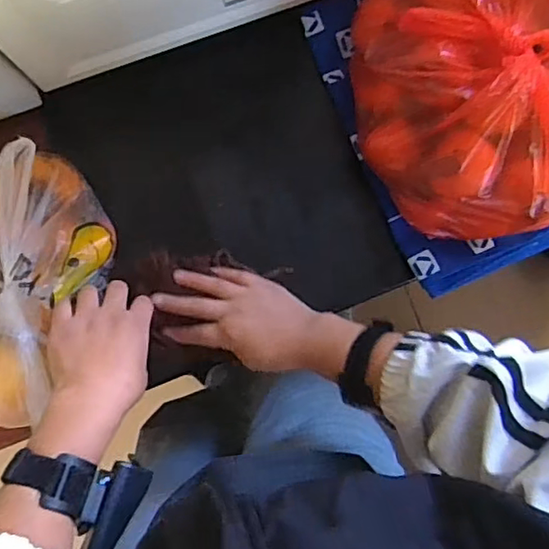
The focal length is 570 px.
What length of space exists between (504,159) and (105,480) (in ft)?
1.41

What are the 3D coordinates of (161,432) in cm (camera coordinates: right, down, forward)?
(-17.2, 23.7, 89.5)

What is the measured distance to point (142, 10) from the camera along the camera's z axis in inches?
18.87

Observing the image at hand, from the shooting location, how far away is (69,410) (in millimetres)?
424

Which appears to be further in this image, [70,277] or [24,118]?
[24,118]

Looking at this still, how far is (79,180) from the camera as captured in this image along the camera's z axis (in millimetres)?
547

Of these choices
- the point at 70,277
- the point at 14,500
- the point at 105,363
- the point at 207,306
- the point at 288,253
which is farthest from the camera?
the point at 288,253

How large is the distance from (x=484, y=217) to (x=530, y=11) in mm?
190

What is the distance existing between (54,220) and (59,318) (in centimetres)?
9.3

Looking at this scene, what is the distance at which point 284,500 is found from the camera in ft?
0.92

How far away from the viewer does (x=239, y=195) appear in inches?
24.09

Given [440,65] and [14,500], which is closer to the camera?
[14,500]

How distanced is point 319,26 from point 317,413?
0.42 m

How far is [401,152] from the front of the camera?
555 millimetres

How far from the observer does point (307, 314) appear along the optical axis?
1.791ft

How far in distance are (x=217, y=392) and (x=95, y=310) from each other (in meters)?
0.58

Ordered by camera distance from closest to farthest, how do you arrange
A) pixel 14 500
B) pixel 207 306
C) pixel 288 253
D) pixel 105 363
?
pixel 14 500, pixel 105 363, pixel 207 306, pixel 288 253

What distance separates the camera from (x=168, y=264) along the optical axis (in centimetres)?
57.4

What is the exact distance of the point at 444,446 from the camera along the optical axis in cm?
40.2

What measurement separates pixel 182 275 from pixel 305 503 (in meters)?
0.34

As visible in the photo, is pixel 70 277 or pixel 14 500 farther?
pixel 70 277

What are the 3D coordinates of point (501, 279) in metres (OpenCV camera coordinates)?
(0.562, 0.011, 1.419)

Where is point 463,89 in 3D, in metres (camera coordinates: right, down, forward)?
(0.171, -0.167, 0.505)
